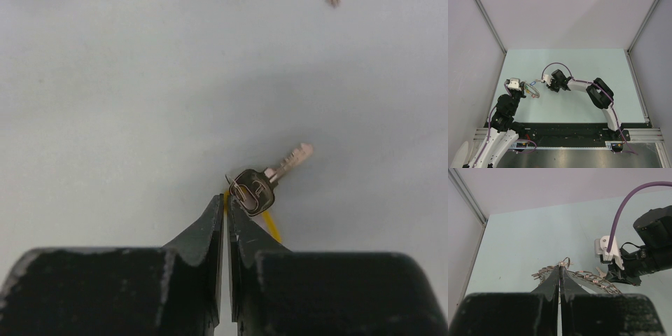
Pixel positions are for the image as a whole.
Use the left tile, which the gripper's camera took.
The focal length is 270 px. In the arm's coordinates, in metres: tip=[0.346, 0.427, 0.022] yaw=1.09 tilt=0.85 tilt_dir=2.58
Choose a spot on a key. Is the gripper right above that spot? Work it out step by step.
Key: pixel (269, 178)
Going straight down, the gripper lands at: (224, 198)
Gap right in the picture ≈ 0.025 m
Gap up in the picture ≈ 0.012 m
Picture right, in the arm's axes = (cos(yaw), sin(yaw)) = (cos(1.09), sin(1.09)) = (0.462, 0.887)
Picture up, in the arm's axes = (-sin(yaw), cos(yaw)) = (-0.887, 0.462)
Move = gap right · picture right + gap up · picture up = 0.025 · (0.462, 0.887) + 0.012 · (-0.887, 0.462) = (0.001, 0.028) m
Goal = tip + move = (0.346, 0.427) + (0.001, 0.028) = (0.347, 0.455) m
Distance to move = √(0.001² + 0.028²) = 0.028 m
Lined up (within 0.02 m)? 0.028 ≥ 0.02, so no
